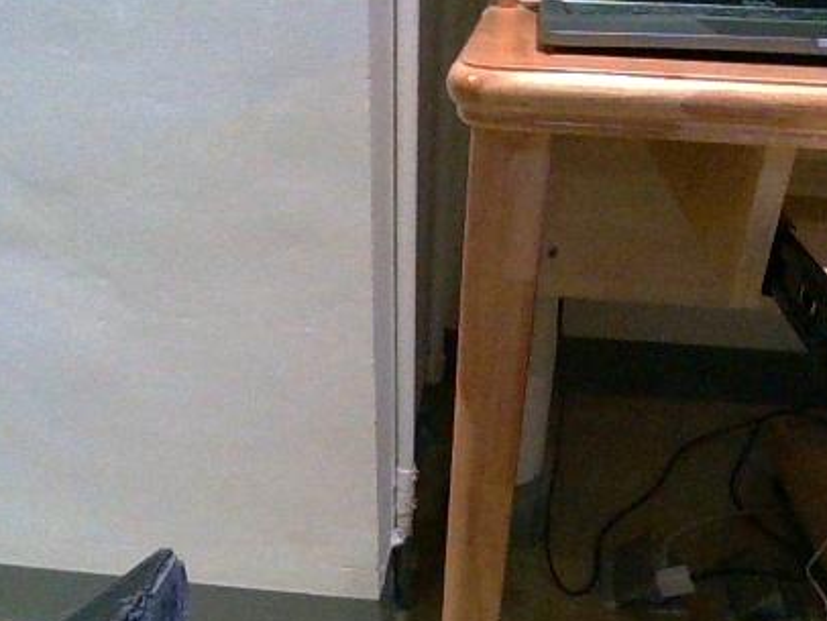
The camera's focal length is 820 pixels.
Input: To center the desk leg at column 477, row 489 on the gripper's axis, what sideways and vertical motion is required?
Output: 1.7 centimeters to the right / 20.9 centimeters down
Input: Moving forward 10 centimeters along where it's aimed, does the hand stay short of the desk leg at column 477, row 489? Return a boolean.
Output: true
